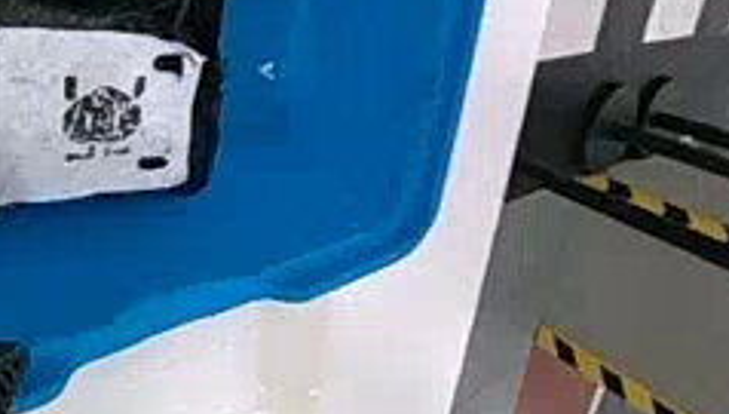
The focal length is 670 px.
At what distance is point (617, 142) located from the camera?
2.439 m

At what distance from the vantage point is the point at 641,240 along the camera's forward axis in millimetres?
2357

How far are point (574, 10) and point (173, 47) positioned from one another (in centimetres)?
194.5

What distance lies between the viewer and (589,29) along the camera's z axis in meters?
2.055

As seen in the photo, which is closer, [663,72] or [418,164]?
[418,164]

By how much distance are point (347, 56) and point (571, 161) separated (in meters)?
2.187

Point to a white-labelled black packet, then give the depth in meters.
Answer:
(99,115), 0.192 meters

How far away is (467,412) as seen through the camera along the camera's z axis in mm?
2607

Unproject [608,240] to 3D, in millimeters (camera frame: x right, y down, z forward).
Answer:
(829, 109, 2444)

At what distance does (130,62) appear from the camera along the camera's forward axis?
0.190 metres

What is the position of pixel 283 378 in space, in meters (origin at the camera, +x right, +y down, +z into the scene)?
(-0.048, 0.098, 0.386)

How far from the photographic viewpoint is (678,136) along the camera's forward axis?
2.784m

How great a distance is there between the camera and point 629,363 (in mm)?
2488

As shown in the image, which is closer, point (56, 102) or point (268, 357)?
point (56, 102)

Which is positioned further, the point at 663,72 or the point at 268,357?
the point at 663,72

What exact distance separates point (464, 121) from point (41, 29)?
0.273 m

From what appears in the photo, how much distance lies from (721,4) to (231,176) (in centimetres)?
291.8

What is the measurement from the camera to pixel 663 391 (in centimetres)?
242.3
